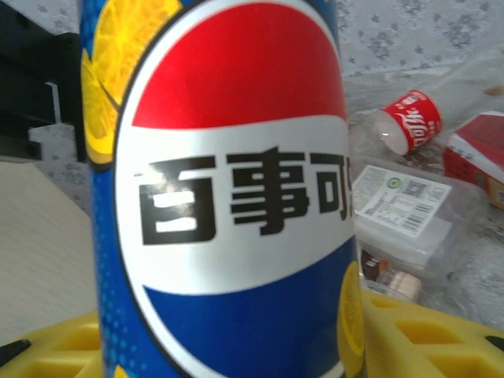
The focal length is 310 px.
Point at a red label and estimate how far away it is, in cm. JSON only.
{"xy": [413, 110], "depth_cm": 33.9}
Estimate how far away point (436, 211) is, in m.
0.253
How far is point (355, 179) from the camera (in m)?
0.320
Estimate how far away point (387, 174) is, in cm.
30.1
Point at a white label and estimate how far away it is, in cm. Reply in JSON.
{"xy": [399, 201], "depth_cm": 27.8}
